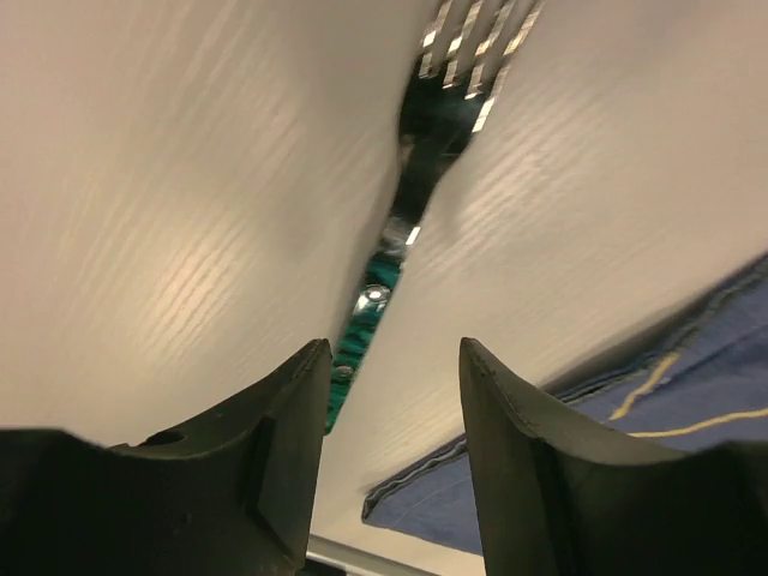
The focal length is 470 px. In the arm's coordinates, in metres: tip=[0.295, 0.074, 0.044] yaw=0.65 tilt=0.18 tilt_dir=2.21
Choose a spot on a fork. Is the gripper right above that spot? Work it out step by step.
Fork: at (373, 301)
Going straight down, the gripper lands at: (393, 306)
Gap right in the image ≈ -0.007 m
Gap up in the image ≈ 0.003 m
Image right, in the arm's axes = (cos(yaw), sin(yaw)) = (cos(0.65), sin(0.65)) = (0.796, 0.605)
Image up, in the arm's axes = (-sin(yaw), cos(yaw)) = (-0.605, 0.796)
Move = gap right × image right + gap up × image up = -0.007 × (0.796, 0.605) + 0.003 × (-0.605, 0.796) = (-0.007, -0.002) m
New position = tip + move = (0.295, 0.074) + (-0.007, -0.002) = (0.288, 0.072) m
Distance to move = √((-0.007)² + (-0.002)²) = 0.007 m
Lined up (within 0.02 m)? 0.007 < 0.02, so yes
